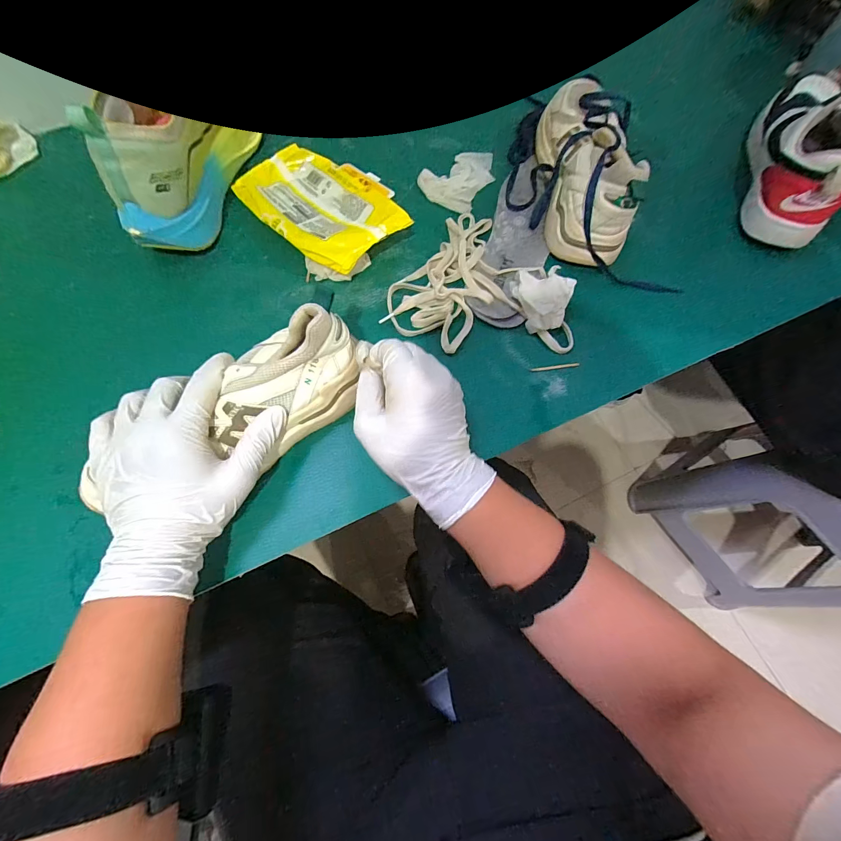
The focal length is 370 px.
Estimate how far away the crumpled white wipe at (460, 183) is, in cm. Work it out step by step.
Endpoints: (417, 180), (494, 180)
True size ~ 9.6 cm
Size in the image = 494 - 417 = 77 px
Depth = focal length * true size / size in the image = 370 * 9.6 / 77 = 46.1 cm
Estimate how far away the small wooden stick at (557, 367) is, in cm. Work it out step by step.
Endpoints: (530, 370), (579, 364)
True size ~ 5.0 cm
Size in the image = sqrt((579 - 530)**2 + (370 - 364)**2) = 49 px
Depth = focal length * true size / size in the image = 370 * 5.0 / 49 = 37.8 cm
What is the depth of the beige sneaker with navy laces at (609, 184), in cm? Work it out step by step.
Endpoints: (584, 77), (608, 266)
True size ~ 20.8 cm
Size in the image = sqrt((608 - 584)**2 + (266 - 77)**2) = 191 px
Depth = focal length * true size / size in the image = 370 * 20.8 / 191 = 40.3 cm
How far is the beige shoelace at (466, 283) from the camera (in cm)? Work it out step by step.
Endpoints: (389, 287), (575, 286)
True size ~ 19.7 cm
Size in the image = sqrt((575 - 389)**2 + (287 - 286)**2) = 186 px
Depth = focal length * true size / size in the image = 370 * 19.7 / 186 = 39.2 cm
